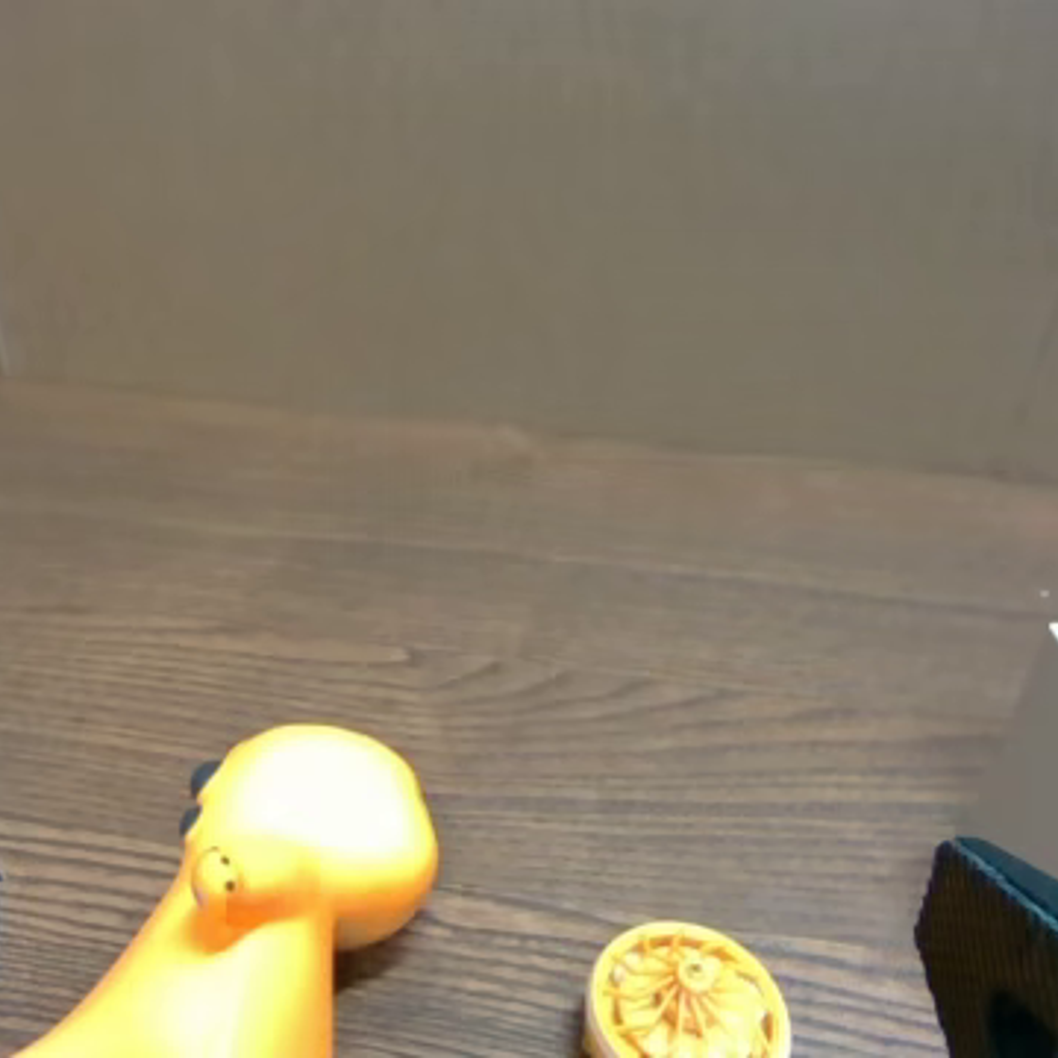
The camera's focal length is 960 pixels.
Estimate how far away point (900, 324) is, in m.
0.550
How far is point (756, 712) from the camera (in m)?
0.384
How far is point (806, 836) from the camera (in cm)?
32.7
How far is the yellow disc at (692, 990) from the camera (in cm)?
25.0
